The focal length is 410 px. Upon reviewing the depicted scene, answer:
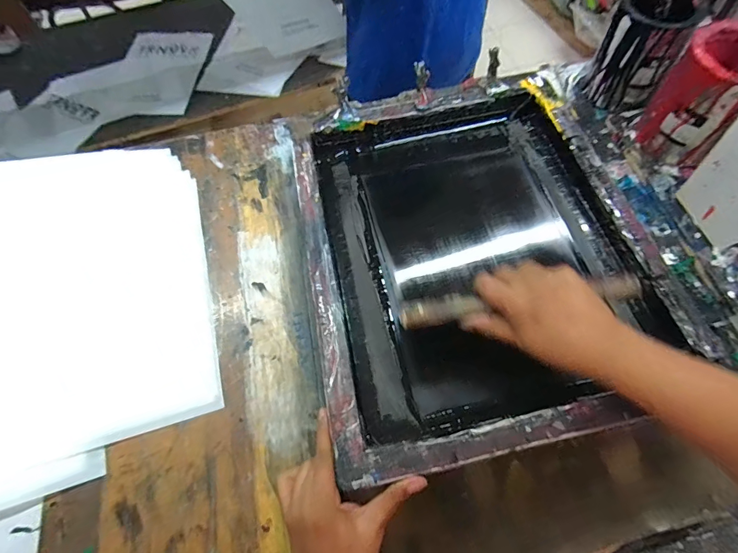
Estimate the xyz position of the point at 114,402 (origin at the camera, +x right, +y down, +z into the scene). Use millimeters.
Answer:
(-312, 156, 534)

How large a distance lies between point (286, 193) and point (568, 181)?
1.332ft

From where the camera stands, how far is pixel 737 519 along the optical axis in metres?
0.394

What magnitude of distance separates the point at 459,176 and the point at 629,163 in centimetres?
25.3

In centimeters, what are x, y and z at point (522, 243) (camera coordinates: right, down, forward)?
(20.4, -4.4, 53.2)

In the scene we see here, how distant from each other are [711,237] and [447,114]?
15.61 inches

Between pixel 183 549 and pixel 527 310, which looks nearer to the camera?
pixel 527 310

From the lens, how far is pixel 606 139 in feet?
2.000

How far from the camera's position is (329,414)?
1.358ft

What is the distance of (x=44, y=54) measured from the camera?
153.5 centimetres

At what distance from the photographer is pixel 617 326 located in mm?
355

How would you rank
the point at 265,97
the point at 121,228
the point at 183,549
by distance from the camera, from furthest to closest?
the point at 265,97 → the point at 121,228 → the point at 183,549

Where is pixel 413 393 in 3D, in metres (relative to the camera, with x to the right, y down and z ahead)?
(0.050, 0.127, 0.447)

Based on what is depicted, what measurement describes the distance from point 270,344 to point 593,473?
1.475 feet

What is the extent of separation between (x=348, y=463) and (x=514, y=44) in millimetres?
2281

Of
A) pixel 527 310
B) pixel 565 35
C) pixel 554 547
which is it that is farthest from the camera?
pixel 565 35

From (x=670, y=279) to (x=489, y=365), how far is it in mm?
225

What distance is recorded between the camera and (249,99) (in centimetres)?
121.6

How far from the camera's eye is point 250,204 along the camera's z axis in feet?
2.047

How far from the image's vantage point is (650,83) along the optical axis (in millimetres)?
575

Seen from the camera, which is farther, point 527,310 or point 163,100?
point 163,100

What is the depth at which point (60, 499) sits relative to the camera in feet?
1.527

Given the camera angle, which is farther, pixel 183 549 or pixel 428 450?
pixel 183 549
